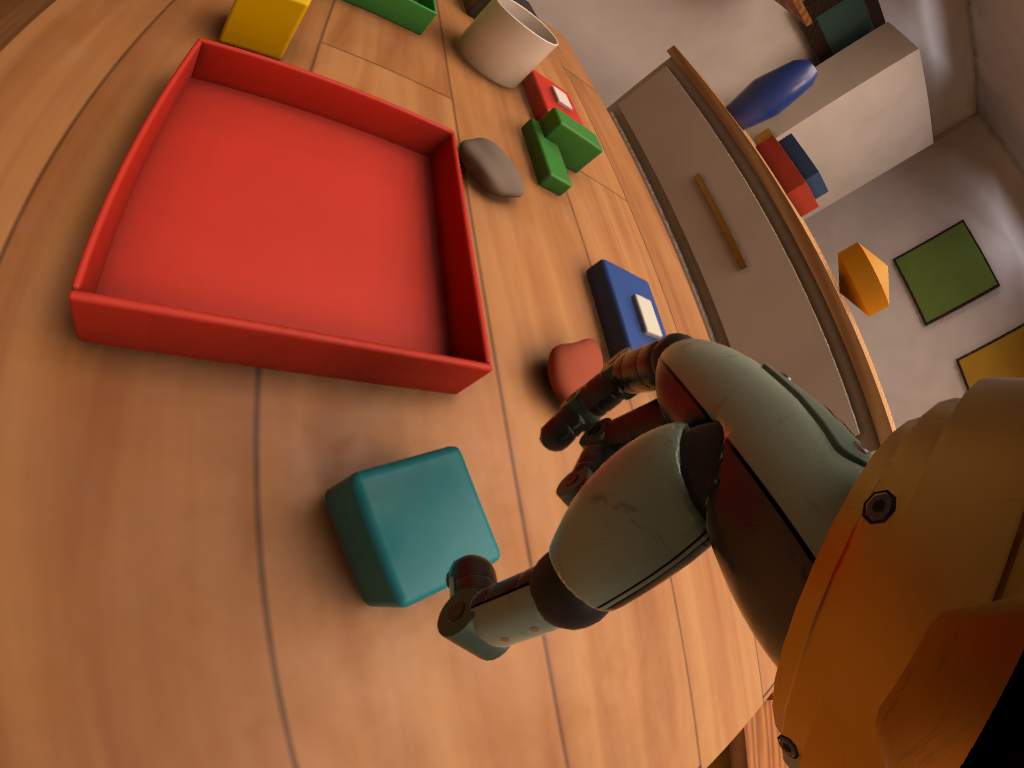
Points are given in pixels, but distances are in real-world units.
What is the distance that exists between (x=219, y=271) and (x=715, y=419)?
0.633 ft

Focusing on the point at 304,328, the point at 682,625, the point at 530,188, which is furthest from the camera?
the point at 530,188

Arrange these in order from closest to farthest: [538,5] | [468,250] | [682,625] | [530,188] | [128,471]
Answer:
[128,471], [468,250], [682,625], [530,188], [538,5]

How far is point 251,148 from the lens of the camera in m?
0.199

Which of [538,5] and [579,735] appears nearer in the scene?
[579,735]

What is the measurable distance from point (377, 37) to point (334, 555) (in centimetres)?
42.2

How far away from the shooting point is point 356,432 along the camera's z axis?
192 millimetres

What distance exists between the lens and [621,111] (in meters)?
1.542

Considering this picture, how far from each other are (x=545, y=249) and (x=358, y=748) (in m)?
0.339

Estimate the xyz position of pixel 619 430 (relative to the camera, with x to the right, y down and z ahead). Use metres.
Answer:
(0.033, 0.014, 0.142)

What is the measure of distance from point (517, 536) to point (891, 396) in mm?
3731

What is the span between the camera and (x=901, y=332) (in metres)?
2.630

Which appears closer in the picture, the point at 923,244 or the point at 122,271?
the point at 122,271

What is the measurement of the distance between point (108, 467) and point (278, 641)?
0.087 m

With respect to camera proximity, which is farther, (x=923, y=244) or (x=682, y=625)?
(x=923, y=244)

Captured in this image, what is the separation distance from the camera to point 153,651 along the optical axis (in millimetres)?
103

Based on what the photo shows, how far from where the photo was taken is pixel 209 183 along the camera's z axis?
6.94 inches

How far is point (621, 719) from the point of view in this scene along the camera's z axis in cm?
21.6

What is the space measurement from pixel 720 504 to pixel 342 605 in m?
0.150

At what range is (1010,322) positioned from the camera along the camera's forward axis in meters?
1.918

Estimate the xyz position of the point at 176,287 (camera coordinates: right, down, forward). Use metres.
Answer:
(-0.136, -0.039, 0.152)

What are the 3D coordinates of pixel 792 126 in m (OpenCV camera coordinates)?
(1.477, -1.356, 1.878)

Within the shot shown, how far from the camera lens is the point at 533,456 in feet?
0.839
